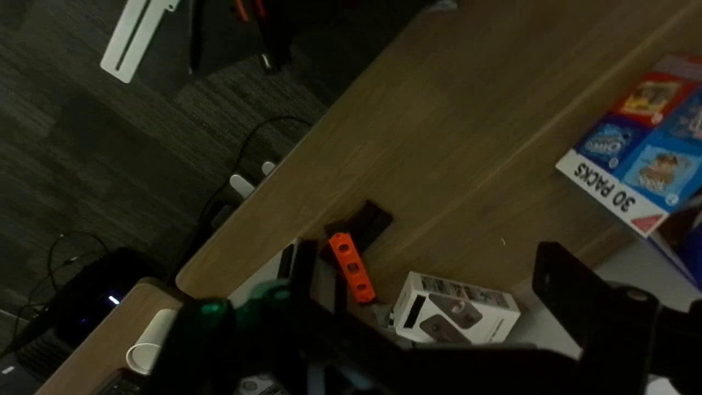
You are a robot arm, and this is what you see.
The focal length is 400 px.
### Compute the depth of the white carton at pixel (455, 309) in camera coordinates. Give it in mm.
827

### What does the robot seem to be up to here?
Possibly reaching for items on a table

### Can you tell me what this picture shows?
A dim, tilted view of a wooden tabletop holding a colorful snack box, a small white box, a bright orange piece with holes and some dark items, with a dark floor and cables beyond the edge.

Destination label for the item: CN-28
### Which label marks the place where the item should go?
The item should go to the place labeled CN-28.

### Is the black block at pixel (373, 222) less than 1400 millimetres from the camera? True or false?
True

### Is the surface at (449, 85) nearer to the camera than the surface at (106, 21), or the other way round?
surface at (449, 85)

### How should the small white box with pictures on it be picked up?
Grip it gently by two opposite sides so the cardboard doesn't get crushed.

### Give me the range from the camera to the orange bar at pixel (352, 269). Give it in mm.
820

